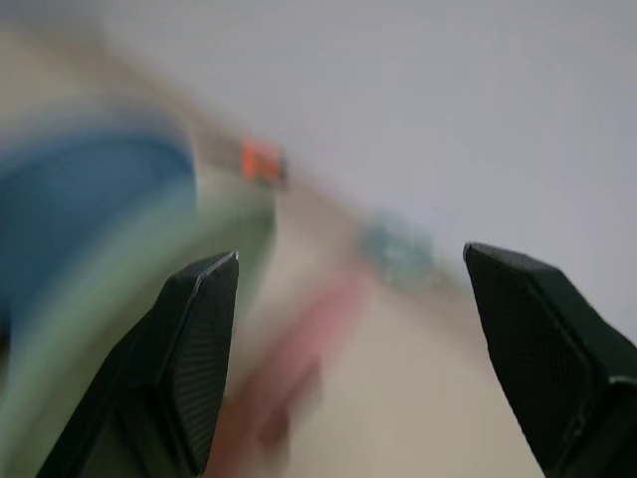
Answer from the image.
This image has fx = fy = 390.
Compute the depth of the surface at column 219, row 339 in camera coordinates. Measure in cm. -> Roughly 8.3 cm from the viewpoint.
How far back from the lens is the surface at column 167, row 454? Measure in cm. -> It's 6.3 cm away.
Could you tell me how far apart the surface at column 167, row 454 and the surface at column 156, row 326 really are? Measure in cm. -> My estimate is 2.1 cm.
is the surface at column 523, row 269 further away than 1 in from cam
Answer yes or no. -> yes
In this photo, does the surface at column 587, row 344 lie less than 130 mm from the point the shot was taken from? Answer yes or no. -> yes
